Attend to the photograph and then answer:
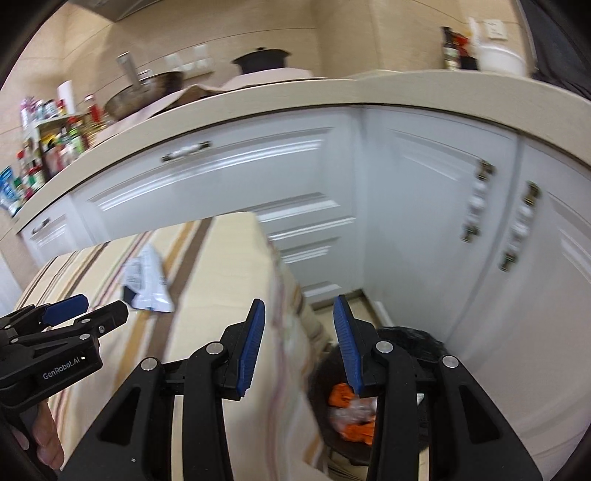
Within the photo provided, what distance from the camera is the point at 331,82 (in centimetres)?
39.4

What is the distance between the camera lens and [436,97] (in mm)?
219

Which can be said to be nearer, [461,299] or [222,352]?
[222,352]

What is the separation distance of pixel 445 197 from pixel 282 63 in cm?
64.2

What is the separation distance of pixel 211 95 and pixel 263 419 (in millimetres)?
589

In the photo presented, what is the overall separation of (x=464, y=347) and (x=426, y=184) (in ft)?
1.01

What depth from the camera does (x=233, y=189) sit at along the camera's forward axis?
50.9 centimetres

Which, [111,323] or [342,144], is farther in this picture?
[342,144]

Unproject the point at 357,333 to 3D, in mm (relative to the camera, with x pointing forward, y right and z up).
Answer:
(88, 25, -35)

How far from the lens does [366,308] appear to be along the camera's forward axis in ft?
2.74

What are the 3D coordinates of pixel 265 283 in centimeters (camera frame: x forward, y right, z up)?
(24.3, -3.6, -3.8)

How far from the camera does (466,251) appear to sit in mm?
283

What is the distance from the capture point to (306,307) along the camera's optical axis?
0.51m

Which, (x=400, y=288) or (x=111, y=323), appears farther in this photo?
(x=400, y=288)

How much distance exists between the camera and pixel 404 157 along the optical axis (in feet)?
1.26

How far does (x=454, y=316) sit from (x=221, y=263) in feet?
1.32

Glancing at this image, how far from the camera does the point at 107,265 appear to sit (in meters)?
0.30
